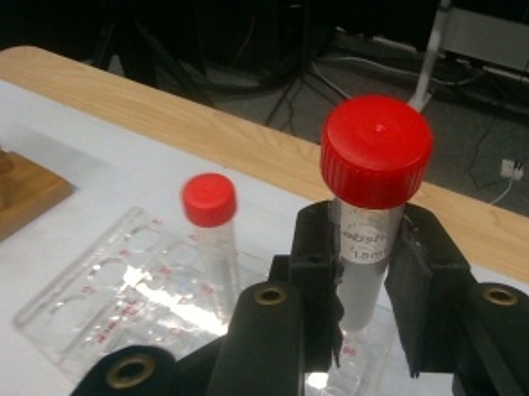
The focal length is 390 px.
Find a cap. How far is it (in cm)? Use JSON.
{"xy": [375, 131], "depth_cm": 6.1}
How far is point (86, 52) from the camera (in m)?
1.364
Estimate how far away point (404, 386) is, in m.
0.232
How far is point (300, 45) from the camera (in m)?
1.639
